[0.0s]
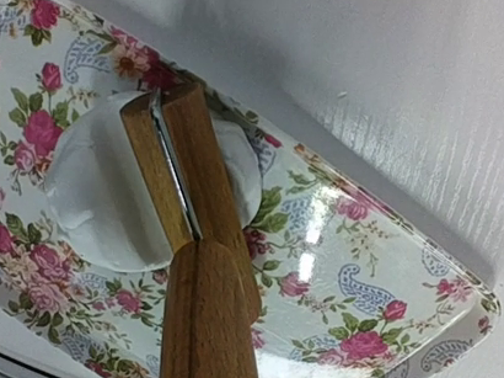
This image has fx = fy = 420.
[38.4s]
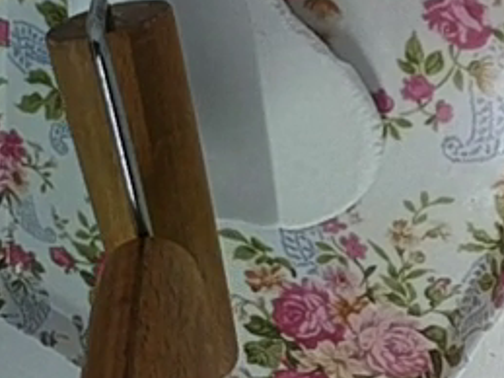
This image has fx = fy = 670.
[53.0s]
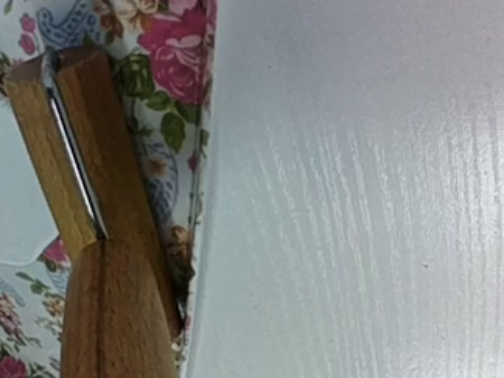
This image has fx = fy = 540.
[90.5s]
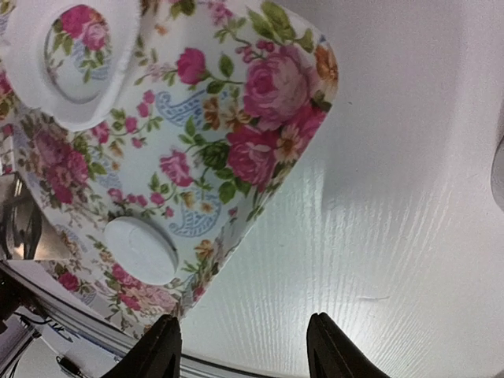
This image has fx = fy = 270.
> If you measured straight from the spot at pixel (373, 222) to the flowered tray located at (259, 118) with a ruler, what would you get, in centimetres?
About 7.0cm, straight-line.
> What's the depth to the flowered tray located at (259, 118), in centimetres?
10.7cm from the camera.
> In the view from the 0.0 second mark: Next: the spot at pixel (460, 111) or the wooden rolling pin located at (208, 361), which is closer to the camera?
The wooden rolling pin located at (208, 361), I think.
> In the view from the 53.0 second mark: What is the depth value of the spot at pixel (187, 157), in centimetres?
14.1cm.
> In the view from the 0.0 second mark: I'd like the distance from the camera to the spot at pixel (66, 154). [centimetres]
Maybe 16.0cm.
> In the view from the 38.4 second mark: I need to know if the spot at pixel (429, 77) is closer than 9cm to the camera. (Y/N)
N
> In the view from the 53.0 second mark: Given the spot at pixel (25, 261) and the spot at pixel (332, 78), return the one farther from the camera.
I think the spot at pixel (25, 261).
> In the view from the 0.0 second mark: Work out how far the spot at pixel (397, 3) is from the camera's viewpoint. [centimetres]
Around 14.2cm.
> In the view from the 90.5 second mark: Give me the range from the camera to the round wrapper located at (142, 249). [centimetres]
Maybe 15.6cm.
